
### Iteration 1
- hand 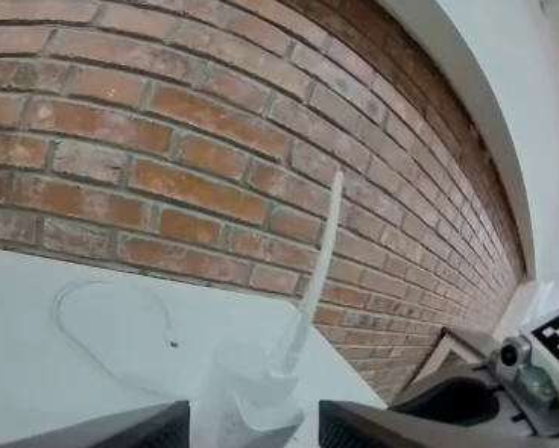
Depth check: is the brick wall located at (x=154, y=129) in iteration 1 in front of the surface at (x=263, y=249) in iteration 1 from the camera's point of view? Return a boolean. true
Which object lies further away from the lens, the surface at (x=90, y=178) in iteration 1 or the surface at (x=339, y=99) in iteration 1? the surface at (x=339, y=99) in iteration 1

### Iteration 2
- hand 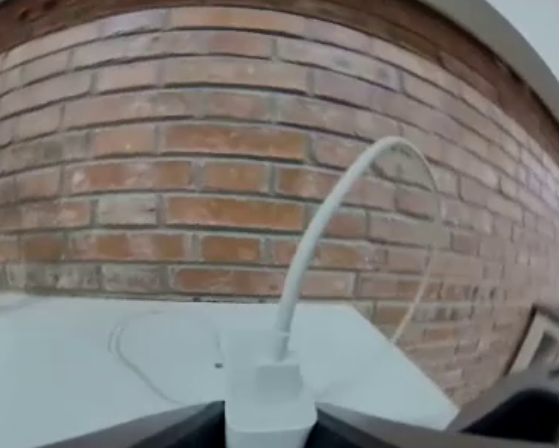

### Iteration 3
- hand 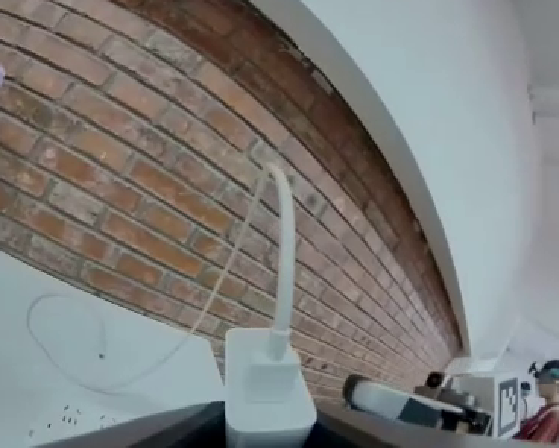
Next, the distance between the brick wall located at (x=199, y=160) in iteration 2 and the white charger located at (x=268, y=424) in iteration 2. 37.6 centimeters
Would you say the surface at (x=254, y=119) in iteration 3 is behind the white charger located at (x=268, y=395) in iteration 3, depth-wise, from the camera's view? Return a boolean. true
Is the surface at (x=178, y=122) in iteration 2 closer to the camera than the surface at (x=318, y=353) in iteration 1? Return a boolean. false
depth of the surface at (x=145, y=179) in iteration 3 42.4 centimeters
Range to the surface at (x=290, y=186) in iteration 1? 43.8 centimeters
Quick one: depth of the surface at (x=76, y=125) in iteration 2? 31.9 centimeters
